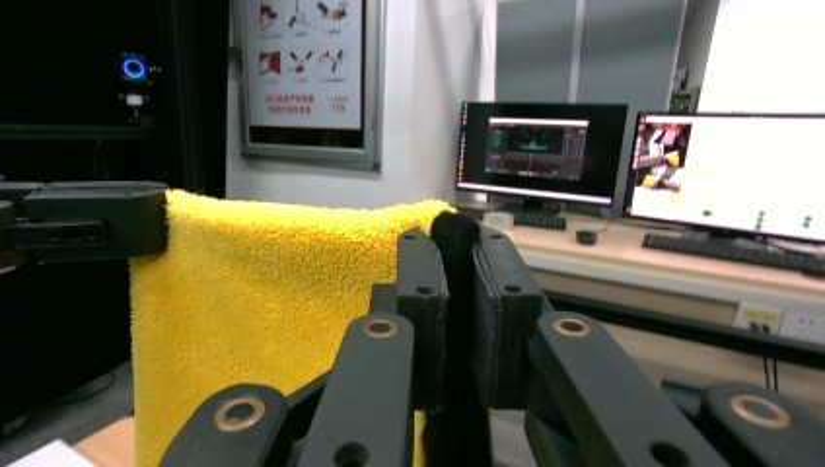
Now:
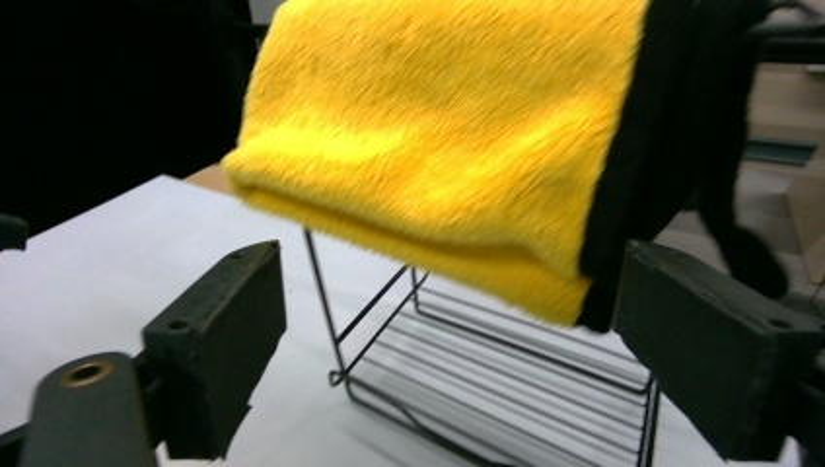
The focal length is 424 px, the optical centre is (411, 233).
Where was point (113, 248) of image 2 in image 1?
out of view
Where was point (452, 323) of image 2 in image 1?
out of view
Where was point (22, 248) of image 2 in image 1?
out of view
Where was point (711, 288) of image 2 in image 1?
on the gripper
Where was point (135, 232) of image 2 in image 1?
out of view
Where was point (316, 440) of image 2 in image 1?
out of view
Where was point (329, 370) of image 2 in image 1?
out of view
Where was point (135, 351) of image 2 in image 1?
out of view
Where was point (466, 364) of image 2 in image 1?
out of view
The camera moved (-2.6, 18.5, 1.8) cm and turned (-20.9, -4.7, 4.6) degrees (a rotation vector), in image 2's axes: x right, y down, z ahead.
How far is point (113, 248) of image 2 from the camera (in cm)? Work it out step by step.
Same point in image 1: out of view, so can't triangulate
Estimated depth ≈ 52.4 cm
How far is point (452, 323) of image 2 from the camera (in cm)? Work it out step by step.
Same point in image 1: out of view, so can't triangulate
Estimated depth ≈ 38.4 cm
